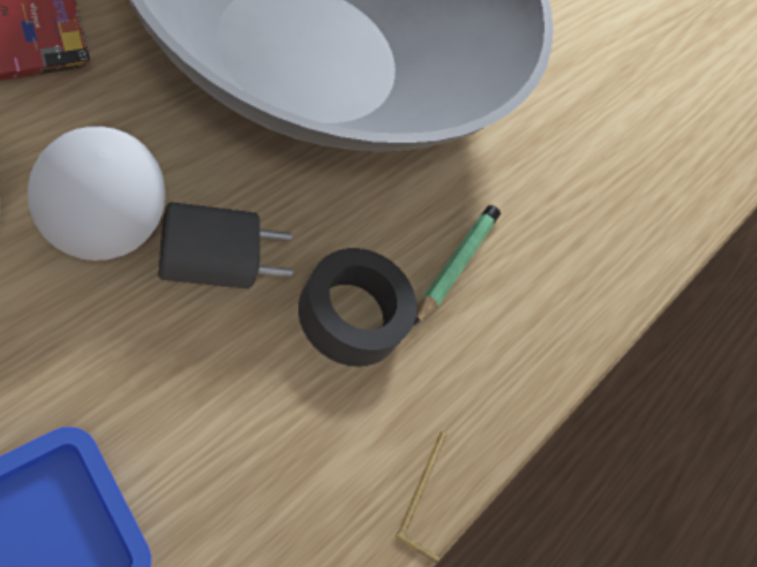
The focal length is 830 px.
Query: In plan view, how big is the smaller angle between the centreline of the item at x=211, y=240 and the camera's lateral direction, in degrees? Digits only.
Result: 4
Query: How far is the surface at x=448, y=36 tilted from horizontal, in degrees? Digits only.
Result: 44
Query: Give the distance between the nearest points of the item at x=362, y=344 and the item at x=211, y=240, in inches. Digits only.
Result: 0.3
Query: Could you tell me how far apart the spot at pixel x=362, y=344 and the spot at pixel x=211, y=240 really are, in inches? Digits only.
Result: 3.1
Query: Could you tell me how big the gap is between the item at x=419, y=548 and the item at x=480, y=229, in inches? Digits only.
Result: 2.0
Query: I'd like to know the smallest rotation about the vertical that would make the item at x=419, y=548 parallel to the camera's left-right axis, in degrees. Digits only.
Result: 65
